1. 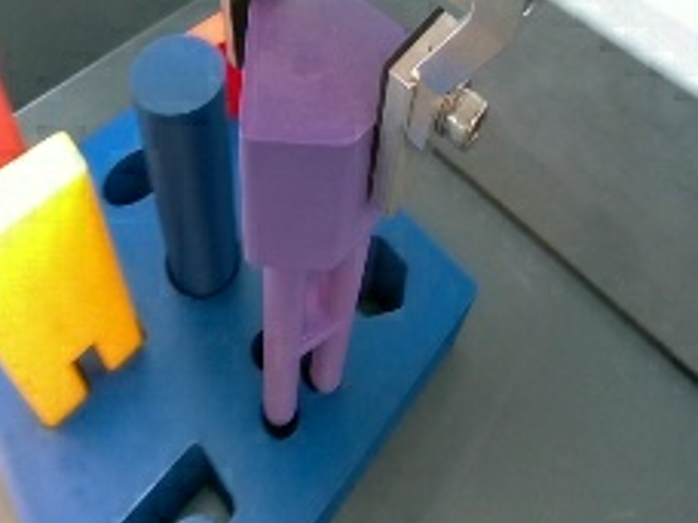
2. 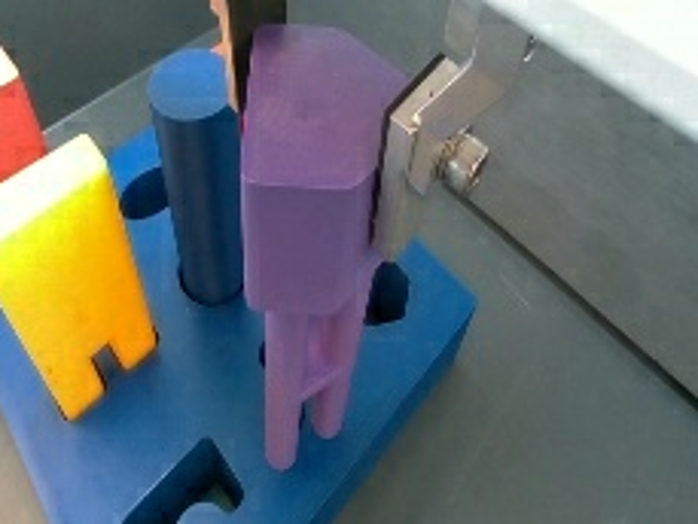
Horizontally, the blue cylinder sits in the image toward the left.
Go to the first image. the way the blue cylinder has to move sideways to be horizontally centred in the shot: right.
